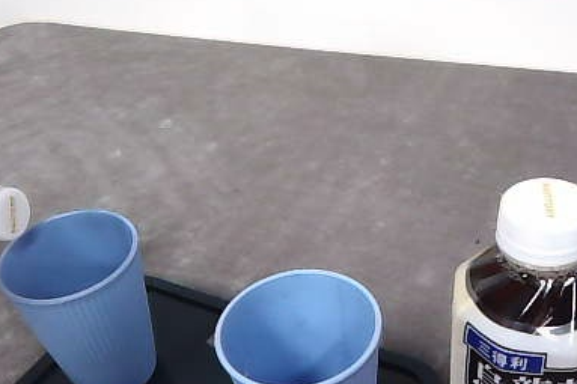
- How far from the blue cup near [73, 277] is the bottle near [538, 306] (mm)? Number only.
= 307
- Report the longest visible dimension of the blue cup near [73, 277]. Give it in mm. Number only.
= 118
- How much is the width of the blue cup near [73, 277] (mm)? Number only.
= 73
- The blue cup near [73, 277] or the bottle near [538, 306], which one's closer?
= bottle
